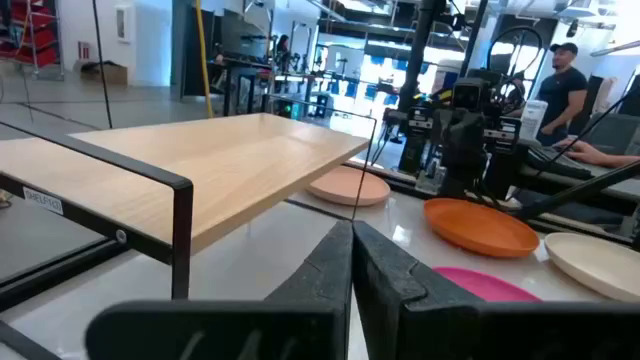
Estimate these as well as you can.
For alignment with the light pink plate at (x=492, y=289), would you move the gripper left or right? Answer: right
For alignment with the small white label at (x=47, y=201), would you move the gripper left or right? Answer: left
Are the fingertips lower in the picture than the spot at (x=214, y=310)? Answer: no
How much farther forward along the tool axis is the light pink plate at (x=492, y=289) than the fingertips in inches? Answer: 10.1 inches
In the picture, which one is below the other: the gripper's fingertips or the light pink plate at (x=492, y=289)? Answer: the light pink plate at (x=492, y=289)
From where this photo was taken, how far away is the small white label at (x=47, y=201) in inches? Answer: 7.5 inches
